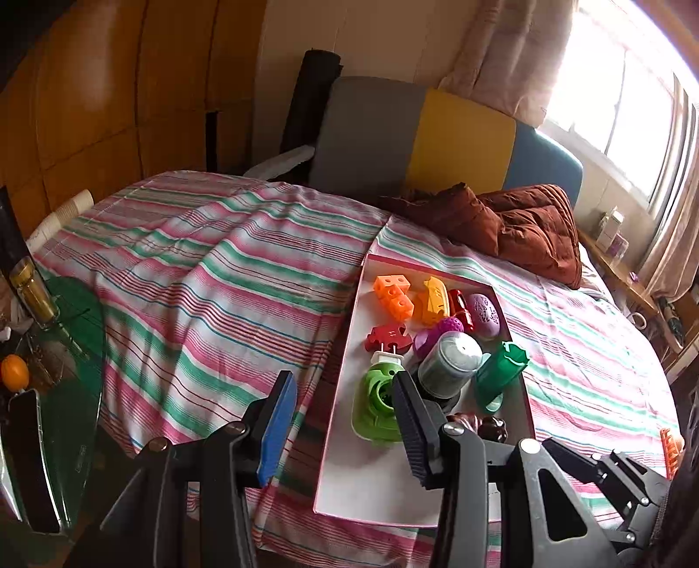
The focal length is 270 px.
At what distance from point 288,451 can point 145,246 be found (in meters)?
0.391

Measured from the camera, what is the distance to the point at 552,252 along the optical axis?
0.470m

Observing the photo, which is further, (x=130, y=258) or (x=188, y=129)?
(x=188, y=129)

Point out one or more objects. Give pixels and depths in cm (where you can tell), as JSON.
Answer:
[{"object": "brown quilt", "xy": [516, 227], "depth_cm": 49.5}, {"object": "orange", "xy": [14, 371]}, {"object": "green glass side table", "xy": [66, 350]}, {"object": "bottle", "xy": [26, 278]}]

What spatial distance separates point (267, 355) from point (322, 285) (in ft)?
0.397

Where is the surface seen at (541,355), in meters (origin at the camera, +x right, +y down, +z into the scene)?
(0.286, 0.071, 0.306)

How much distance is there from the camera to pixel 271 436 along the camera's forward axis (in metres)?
0.080

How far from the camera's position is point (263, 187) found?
1.759 feet

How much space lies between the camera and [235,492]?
0.051m

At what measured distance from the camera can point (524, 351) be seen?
0.217 m

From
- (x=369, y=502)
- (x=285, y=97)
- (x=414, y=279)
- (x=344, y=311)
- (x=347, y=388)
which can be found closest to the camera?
(x=369, y=502)

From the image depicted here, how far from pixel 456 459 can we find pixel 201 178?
29.67 inches

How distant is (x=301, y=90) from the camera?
35.15 inches

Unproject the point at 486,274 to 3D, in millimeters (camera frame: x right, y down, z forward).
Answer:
(251, -54, 420)

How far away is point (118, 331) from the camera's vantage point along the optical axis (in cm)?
22.4

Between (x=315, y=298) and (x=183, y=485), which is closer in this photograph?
(x=183, y=485)

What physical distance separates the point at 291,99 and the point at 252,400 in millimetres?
1412

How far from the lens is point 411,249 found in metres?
0.431
